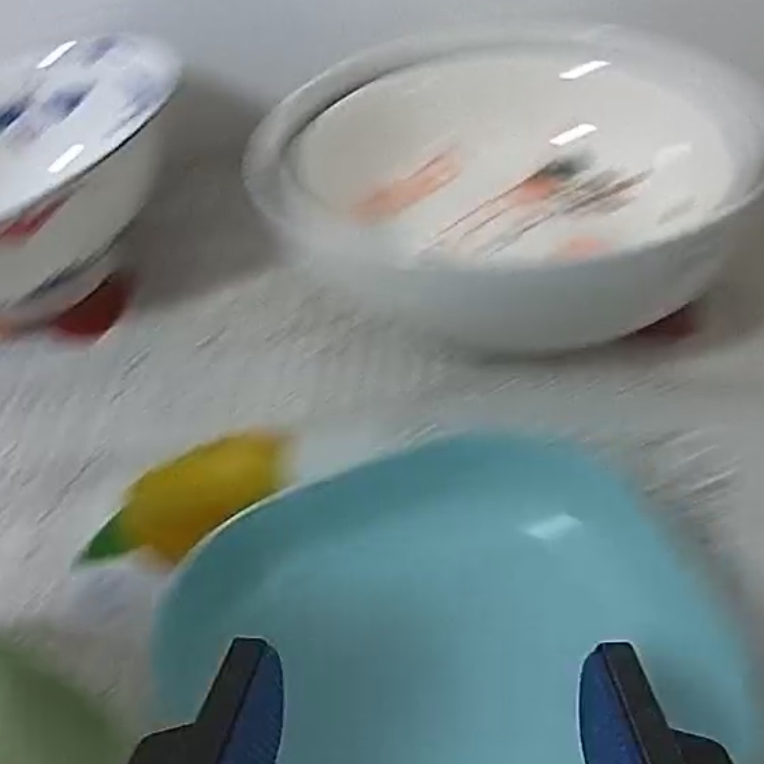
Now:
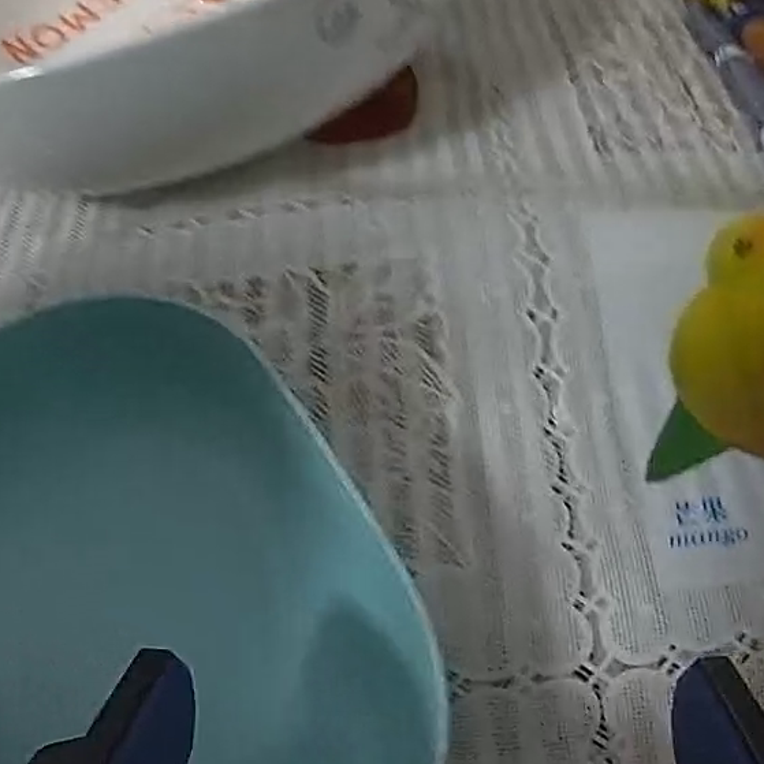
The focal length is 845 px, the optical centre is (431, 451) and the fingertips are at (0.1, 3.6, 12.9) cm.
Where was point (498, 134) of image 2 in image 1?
[758, 348]
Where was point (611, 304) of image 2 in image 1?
out of view
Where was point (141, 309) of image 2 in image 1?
[545, 446]
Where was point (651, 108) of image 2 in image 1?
out of view
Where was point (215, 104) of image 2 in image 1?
[580, 306]
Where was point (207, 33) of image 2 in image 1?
[594, 263]
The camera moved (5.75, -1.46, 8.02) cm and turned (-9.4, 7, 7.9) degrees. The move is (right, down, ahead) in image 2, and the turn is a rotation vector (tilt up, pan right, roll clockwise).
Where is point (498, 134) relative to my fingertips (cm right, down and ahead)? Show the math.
Same point in image 1: (758, 348)
Lens distortion: too large to triangulate
Estimated depth ≈ 22.2 cm
Right of the camera ≈ 1.8 cm
Down from the camera ≈ -8.8 cm
Offset = (right, down, depth) − fingertips = (1.8, -8.8, 22.2) − (0.1, 3.6, 12.9) = (1.7, -12.4, 9.3) cm
Between the fingers? no
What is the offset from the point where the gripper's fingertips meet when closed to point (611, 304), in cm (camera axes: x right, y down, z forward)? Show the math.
Same point in image 1: out of view, so can't triangulate
Estimated depth ≈ 18.5 cm
Right of the camera = (x − centre x) × depth ÷ focal length = (611 − 431) × 18.5 ÷ 845 = 3.9 cm
Down from the camera = (y − centre y) × depth ÷ focal length = (304 − 451) × 18.5 ÷ 845 = -3.2 cm
Offset = (right, down, depth) − fingertips = (3.9, -3.2, 18.5) − (0.1, 3.6, 12.9) = (3.8, -6.8, 5.6) cm
Between the fingers? no
